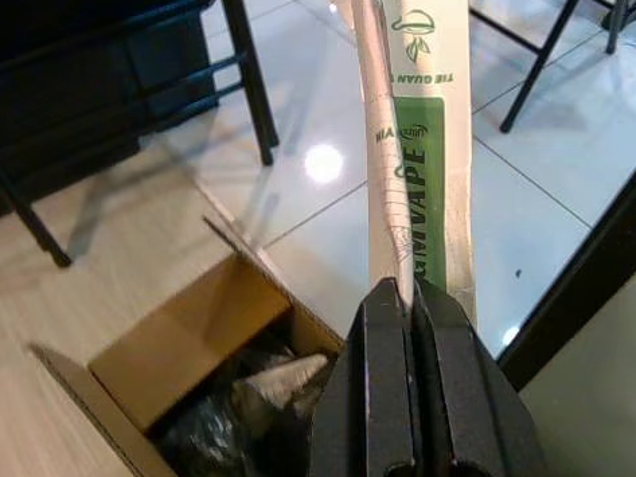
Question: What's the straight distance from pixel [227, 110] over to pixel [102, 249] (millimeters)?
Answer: About 354 mm.

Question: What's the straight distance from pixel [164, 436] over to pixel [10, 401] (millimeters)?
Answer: About 457 mm.

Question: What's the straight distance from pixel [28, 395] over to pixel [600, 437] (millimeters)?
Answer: About 766 mm.

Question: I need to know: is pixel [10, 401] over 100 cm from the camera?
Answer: Nope

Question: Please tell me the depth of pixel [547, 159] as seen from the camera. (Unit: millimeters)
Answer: Depth: 996 mm.

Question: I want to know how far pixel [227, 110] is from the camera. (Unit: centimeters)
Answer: It's roughly 108.9 cm from the lens.

